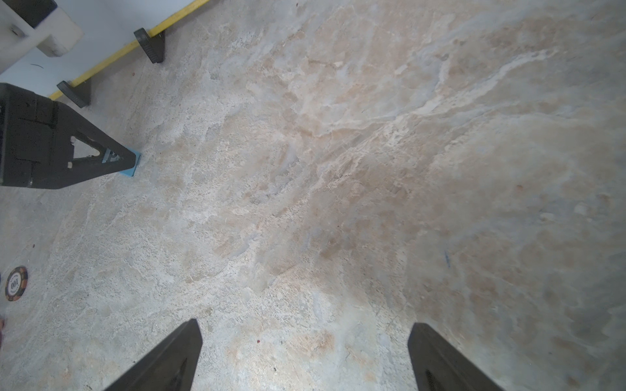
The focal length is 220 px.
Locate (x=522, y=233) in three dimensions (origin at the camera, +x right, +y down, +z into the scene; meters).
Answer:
(0.137, 0.015, 0.136)

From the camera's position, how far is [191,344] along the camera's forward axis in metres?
0.082

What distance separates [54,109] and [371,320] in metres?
0.290

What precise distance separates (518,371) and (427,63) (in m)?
0.202

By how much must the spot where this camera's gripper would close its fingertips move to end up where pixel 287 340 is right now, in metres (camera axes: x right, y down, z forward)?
(-0.013, 0.046, 0.075)

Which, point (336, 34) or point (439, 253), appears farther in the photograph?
point (336, 34)

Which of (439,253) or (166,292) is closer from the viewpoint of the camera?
(439,253)

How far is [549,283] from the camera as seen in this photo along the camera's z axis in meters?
0.128

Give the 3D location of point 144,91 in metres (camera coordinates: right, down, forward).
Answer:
(-0.208, -0.142, 0.288)

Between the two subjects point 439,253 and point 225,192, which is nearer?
point 439,253

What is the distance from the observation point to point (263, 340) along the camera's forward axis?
176 mm

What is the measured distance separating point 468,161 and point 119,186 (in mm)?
360

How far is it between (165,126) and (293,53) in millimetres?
169

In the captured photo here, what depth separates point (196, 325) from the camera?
3.44 inches

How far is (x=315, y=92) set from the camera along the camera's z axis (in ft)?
0.669

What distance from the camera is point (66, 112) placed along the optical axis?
0.594 feet

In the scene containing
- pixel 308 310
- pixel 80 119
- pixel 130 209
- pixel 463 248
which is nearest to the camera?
pixel 463 248

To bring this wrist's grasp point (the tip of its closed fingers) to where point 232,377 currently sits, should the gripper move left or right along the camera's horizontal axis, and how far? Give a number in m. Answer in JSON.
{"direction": "left", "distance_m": 0.058}

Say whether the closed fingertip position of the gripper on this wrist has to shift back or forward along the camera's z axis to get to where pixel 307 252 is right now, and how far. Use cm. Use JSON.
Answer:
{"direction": "forward", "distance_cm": 8.3}

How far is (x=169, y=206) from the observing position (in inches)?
9.33

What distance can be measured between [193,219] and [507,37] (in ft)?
0.972

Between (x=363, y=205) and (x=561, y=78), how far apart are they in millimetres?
149

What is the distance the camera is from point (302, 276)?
0.175m

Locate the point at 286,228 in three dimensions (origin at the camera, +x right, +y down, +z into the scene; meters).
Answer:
(-0.014, 0.017, 0.188)

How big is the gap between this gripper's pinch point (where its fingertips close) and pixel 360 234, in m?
0.090

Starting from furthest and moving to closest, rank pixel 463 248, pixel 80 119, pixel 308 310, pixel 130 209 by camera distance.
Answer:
1. pixel 130 209
2. pixel 80 119
3. pixel 308 310
4. pixel 463 248

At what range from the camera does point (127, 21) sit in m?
0.254
